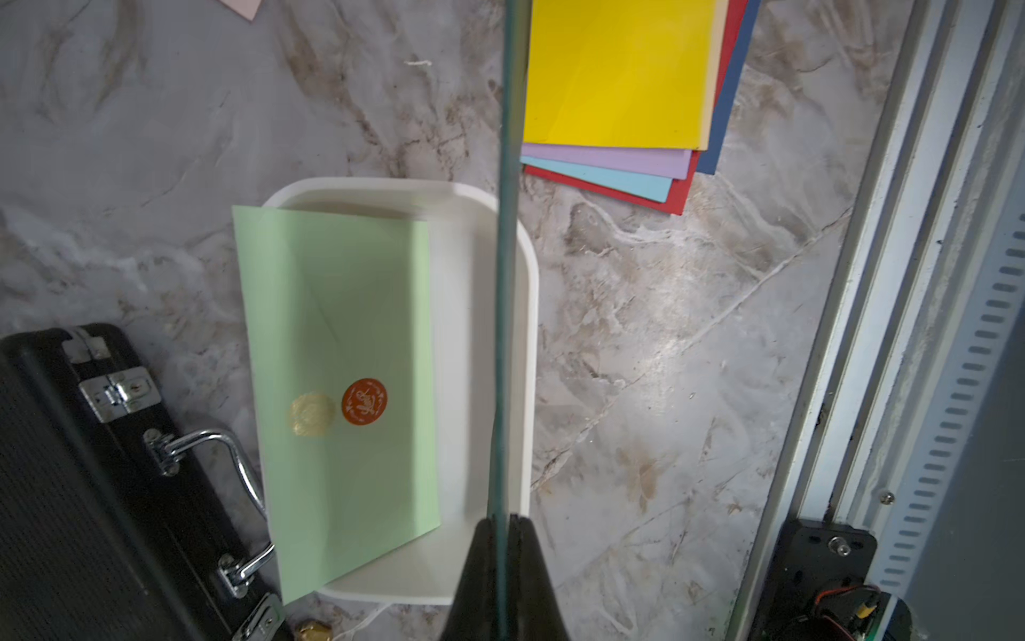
**Question:** what is distance between the lilac envelope located at <667, 163> and the black briefcase located at <126, 559>
Report lengths in millimetres.
**Answer:** 421mm.

**Question:** how long the light green envelope located at <336, 281> is? Report lengths in millimetres.
**Answer:** 210mm.

**Question:** Camera-to-black briefcase range? Report lengths in millimetres.
**Answer:** 228mm.

**Question:** What's the camera depth reading for the light green envelope located at <336, 281>? Report lengths in millimetres.
**Answer:** 210mm.

**Question:** Depth to the lilac envelope located at <667, 163>, please. Report lengths in millimetres.
**Answer:** 234mm.

